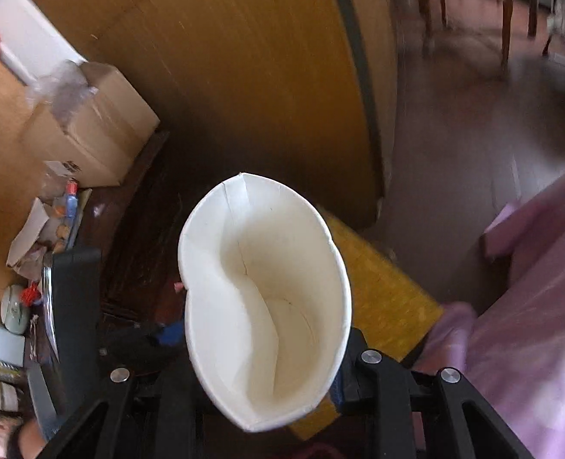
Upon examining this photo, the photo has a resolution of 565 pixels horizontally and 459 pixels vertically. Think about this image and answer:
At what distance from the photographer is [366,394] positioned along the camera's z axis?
64 millimetres

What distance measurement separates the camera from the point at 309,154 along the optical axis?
535mm

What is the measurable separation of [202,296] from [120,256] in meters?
0.457

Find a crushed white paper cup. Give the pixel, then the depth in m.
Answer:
(268, 304), 0.110 m

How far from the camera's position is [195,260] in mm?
88

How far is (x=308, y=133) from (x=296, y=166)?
0.121m

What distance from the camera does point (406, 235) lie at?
655mm

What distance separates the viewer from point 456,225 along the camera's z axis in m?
0.604

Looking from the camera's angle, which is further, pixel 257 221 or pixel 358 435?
pixel 358 435

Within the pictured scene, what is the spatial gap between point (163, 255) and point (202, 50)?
41.9cm

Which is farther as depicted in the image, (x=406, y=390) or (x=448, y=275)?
(x=448, y=275)

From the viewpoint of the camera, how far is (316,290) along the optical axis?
0.304 ft

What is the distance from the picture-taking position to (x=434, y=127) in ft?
2.521

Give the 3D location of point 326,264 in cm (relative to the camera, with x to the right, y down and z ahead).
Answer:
(1.5, 1.2, 8.8)

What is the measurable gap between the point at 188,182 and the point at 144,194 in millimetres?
131

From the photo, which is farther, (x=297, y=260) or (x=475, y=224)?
(x=475, y=224)

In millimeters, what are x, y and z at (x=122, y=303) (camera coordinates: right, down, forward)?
(-321, 145, 443)

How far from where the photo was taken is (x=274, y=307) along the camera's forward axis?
10.9 cm
